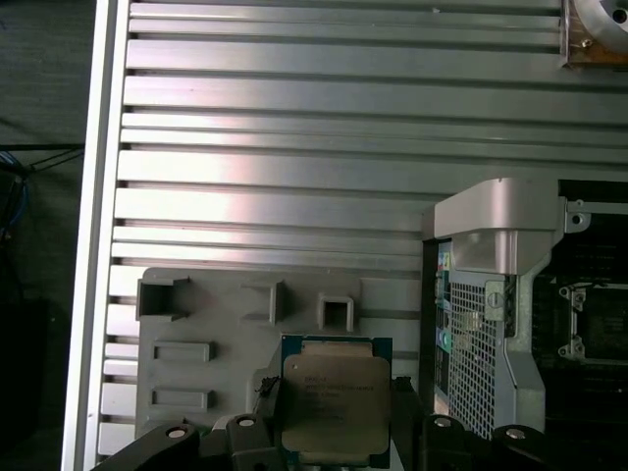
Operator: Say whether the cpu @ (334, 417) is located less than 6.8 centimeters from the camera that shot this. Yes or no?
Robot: no
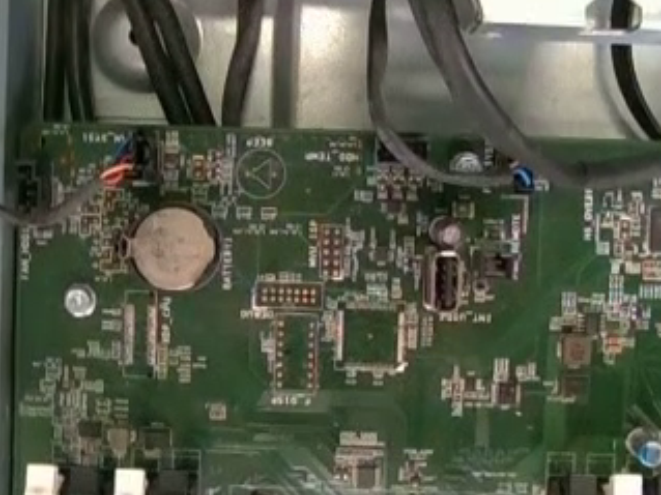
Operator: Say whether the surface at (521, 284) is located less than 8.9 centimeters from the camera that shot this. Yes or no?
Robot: no
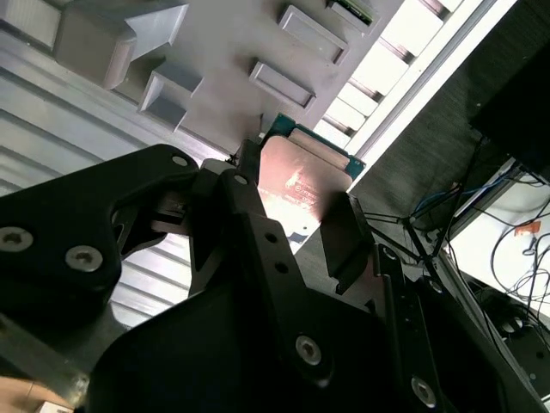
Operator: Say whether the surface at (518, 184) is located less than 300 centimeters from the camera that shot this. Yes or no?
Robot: yes
